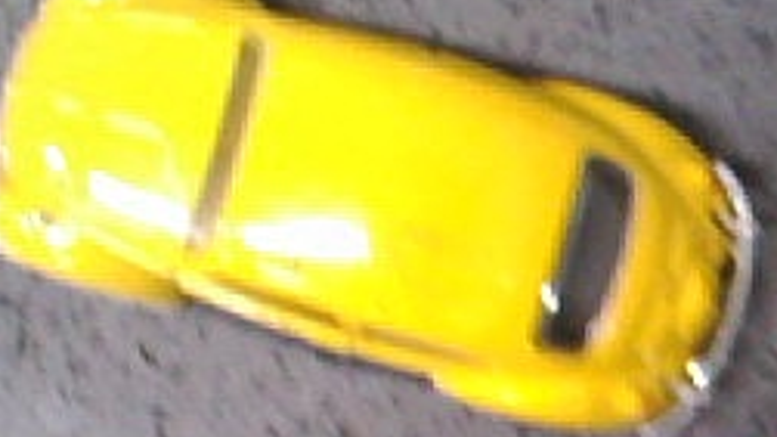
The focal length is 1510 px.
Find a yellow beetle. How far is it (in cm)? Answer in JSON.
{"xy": [465, 224], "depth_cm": 19.0}
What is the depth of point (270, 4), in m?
0.231
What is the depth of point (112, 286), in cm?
21.3
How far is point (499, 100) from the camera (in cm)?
19.3
